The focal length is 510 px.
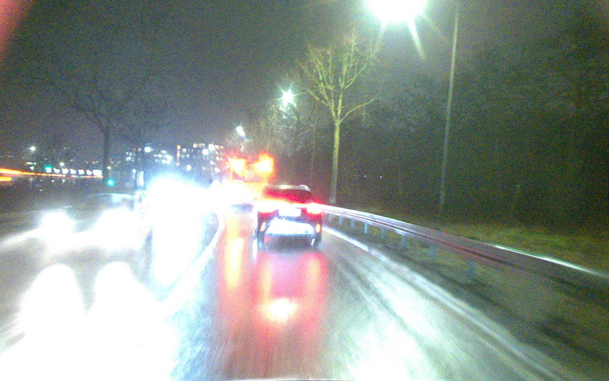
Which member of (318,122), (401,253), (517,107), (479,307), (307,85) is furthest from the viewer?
(318,122)

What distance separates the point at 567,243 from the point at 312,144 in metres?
25.8

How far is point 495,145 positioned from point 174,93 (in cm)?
1816

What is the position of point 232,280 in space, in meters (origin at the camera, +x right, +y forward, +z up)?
(-1.28, 8.56, -1.48)

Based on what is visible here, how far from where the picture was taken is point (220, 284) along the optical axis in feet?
26.8

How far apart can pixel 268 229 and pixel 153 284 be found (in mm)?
4431

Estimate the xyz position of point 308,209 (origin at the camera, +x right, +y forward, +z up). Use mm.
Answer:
(-35, 12426, -502)

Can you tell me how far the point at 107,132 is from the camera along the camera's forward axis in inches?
906

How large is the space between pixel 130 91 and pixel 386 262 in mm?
16101

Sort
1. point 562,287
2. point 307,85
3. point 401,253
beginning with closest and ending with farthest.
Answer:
point 562,287, point 401,253, point 307,85

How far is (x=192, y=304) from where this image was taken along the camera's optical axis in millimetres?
6679

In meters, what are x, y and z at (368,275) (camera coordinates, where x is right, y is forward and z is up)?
(1.05, 9.09, -1.49)

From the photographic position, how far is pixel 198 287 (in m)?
8.14

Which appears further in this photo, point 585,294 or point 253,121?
point 253,121

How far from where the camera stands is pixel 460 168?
30.6 m

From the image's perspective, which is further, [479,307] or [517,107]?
[517,107]

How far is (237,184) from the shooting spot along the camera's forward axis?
1265 inches

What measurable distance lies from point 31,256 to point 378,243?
794cm

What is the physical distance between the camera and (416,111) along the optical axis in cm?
4415

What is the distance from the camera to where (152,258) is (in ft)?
37.3

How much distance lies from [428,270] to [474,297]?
79.8 inches

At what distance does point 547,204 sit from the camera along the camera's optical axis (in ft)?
73.3

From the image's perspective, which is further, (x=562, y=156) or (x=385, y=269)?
(x=562, y=156)
